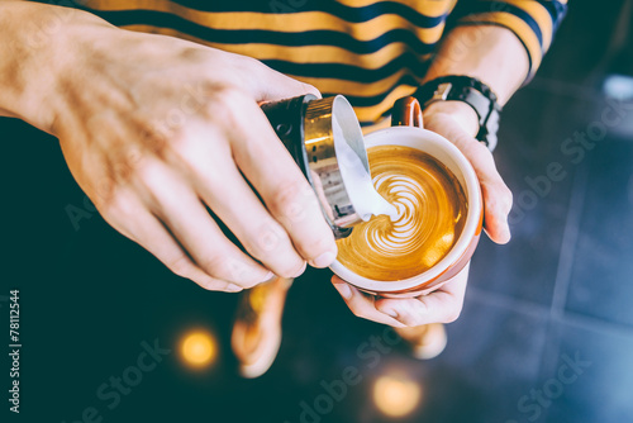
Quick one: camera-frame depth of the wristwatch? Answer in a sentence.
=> That's 0.390 m.
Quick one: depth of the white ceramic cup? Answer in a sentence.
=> That's 0.298 m.
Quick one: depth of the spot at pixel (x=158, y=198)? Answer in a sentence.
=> That's 0.245 m.
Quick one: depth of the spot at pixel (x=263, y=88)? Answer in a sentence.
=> That's 0.274 m.
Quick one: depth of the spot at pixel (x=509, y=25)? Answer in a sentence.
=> That's 0.391 m.
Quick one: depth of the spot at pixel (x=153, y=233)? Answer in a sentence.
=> That's 0.260 m.
